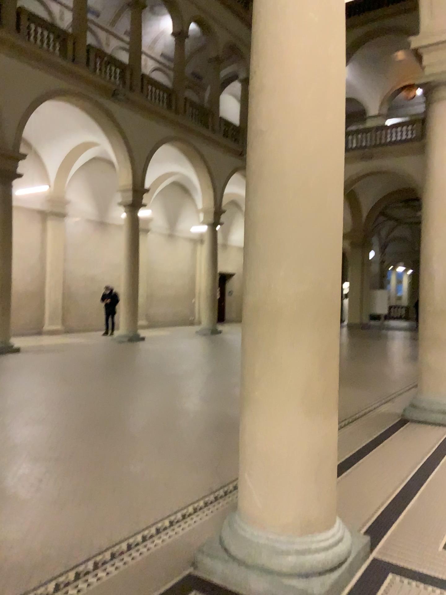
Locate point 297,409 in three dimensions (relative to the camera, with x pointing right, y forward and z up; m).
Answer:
(0.38, 2.48, -0.59)

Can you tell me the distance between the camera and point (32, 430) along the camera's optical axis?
15.8ft

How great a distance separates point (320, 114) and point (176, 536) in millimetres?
2478

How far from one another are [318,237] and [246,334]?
0.62 m

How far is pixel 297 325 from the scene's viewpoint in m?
2.48

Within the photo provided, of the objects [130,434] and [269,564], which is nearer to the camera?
[269,564]

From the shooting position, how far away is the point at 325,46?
8.22 feet

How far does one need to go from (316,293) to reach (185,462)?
2.32 m

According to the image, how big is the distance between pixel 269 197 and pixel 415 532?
7.37ft

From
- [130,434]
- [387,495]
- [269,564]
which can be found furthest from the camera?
[130,434]

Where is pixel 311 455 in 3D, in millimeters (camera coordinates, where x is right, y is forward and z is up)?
(450, 2500, -830)

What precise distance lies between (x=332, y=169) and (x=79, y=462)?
3078 millimetres

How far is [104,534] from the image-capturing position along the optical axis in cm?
292

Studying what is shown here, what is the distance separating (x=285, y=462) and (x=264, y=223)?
47.9 inches

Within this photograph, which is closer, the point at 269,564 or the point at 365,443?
the point at 269,564

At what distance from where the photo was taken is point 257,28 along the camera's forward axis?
2.62 m

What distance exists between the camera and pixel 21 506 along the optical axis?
10.6 ft

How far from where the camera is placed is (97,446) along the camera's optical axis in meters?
4.46

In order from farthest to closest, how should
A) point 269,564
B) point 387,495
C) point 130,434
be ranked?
point 130,434 → point 387,495 → point 269,564

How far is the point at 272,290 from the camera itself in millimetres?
2502

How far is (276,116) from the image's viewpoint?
99.7 inches

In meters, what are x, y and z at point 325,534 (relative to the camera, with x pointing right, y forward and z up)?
(0.52, 2.51, -1.23)
